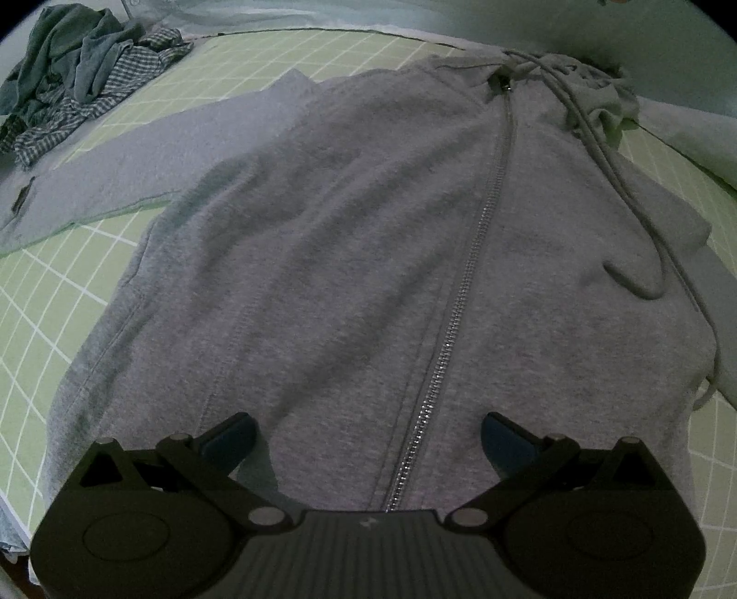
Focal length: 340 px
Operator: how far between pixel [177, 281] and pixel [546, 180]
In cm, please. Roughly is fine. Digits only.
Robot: 24
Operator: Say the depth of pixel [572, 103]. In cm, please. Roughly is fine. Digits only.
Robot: 20
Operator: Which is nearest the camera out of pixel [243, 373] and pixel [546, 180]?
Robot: pixel [243, 373]
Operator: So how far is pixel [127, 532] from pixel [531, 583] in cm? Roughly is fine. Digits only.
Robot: 7
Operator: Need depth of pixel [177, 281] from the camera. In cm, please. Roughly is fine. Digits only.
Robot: 17
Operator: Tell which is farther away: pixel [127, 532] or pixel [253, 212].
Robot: pixel [253, 212]
